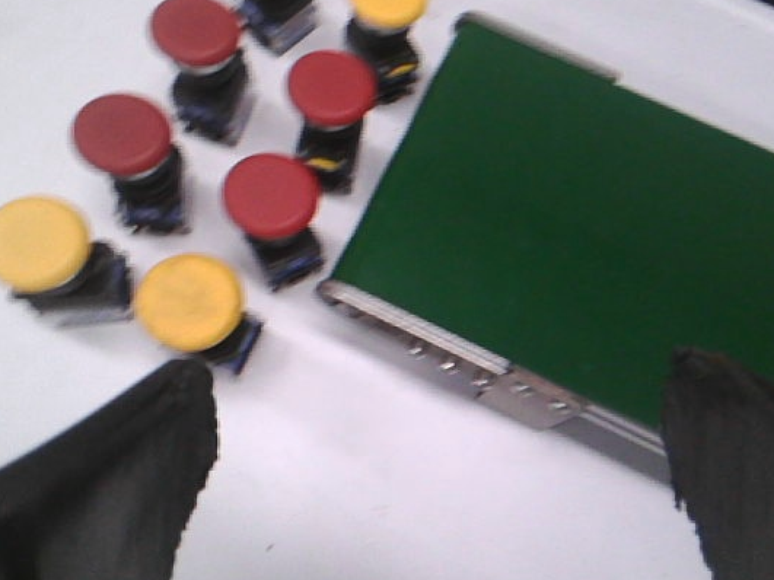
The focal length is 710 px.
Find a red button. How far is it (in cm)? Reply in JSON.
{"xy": [333, 86], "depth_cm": 30.7}
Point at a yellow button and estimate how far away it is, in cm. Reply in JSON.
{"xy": [35, 247], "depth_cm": 26.3}
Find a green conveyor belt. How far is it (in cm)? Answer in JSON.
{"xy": [576, 226], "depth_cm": 30.7}
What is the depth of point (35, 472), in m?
0.074
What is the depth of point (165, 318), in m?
0.260
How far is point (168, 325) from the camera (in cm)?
26.0
